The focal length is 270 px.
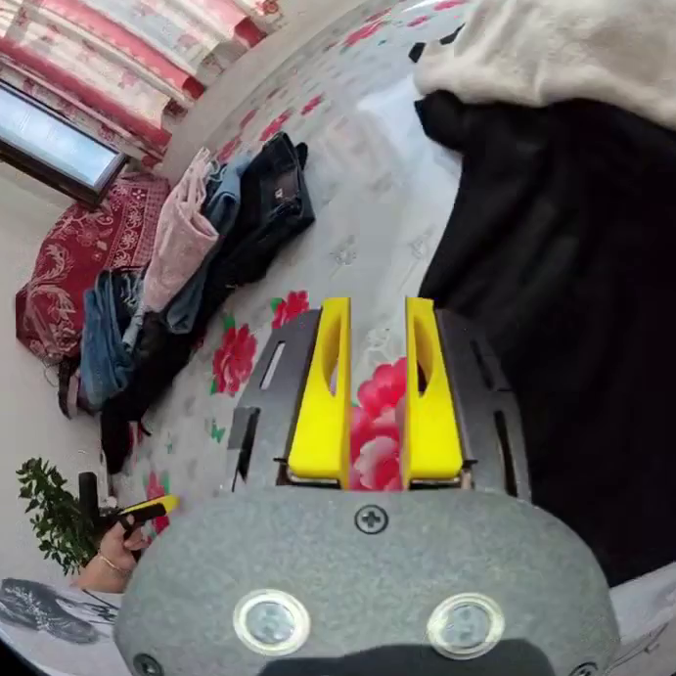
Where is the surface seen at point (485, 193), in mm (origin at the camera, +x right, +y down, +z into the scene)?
(143, -140, 219)

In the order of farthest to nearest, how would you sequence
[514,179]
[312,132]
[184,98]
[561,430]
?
[184,98] > [312,132] > [514,179] > [561,430]

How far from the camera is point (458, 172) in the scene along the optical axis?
10.51 inches

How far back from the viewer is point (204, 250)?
0.386 metres

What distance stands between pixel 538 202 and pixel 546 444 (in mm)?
204

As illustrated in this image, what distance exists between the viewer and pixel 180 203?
34.9 centimetres

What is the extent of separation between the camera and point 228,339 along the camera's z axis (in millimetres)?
490

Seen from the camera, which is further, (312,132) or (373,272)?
(312,132)

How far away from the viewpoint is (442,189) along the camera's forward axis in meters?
0.277

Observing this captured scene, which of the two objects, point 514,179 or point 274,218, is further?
point 274,218

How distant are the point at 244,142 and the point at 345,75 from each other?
483 mm

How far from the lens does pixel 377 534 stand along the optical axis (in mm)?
46

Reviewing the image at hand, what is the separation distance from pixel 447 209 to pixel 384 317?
0.463 feet

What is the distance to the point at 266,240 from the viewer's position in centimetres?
41.0

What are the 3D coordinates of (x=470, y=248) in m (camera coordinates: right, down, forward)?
(0.122, -0.081, 0.226)

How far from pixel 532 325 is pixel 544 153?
16.4cm

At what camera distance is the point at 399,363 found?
0.267 metres

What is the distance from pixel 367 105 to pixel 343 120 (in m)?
0.060

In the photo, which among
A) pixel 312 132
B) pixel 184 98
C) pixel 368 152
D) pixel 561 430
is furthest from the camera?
pixel 184 98

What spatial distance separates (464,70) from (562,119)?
12.9 centimetres

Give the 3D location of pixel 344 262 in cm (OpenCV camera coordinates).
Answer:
(0.8, -9.8, 34.9)

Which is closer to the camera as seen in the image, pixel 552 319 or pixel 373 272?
pixel 552 319

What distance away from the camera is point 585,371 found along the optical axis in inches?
5.69
